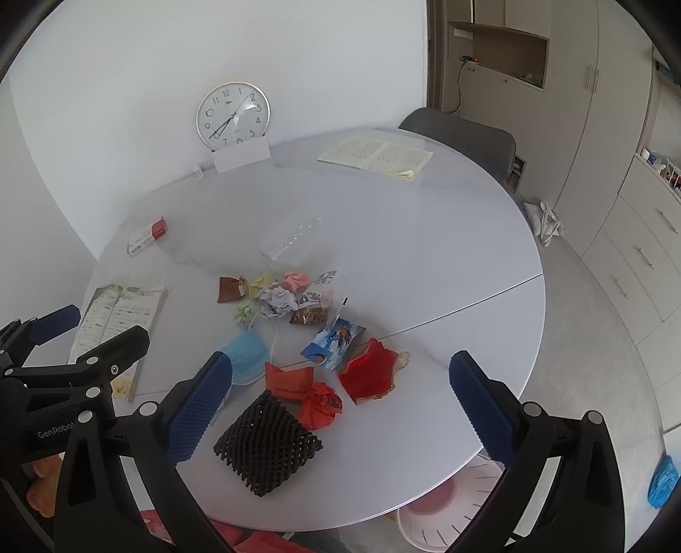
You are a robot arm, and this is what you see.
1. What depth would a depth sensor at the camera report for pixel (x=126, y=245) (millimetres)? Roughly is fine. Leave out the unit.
615
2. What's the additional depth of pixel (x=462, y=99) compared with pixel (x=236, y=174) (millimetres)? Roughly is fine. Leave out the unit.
1115
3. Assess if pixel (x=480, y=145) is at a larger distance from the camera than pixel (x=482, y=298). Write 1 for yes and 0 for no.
1
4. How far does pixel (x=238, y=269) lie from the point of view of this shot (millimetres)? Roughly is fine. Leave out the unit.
499
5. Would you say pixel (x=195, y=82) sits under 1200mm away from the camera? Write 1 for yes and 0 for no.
1
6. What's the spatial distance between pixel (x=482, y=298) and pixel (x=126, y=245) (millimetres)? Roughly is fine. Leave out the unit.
950
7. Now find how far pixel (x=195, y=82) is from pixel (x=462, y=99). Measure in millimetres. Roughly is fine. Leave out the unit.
2370
